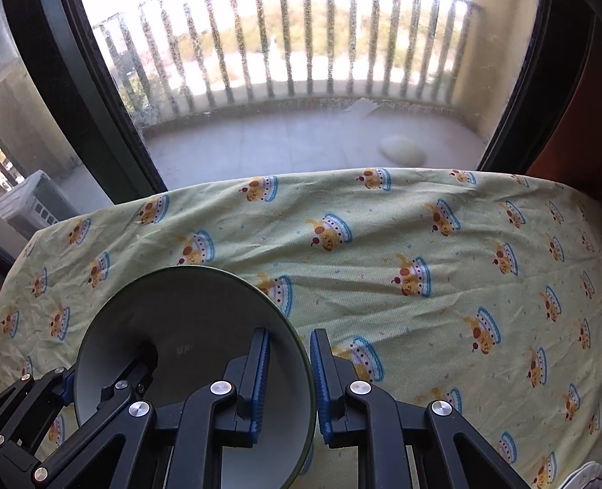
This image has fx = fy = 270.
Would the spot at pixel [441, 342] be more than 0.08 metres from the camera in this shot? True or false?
true
